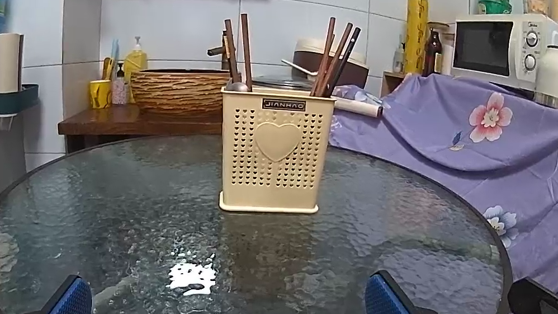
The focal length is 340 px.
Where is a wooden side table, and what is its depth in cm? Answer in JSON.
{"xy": [129, 122], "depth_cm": 99.6}
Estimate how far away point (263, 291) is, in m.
0.298
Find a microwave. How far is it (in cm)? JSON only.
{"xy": [501, 52], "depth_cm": 79.3}
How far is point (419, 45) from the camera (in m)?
1.219
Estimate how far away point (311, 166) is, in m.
0.432
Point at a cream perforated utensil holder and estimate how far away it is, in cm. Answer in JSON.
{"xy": [273, 159], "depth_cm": 42.7}
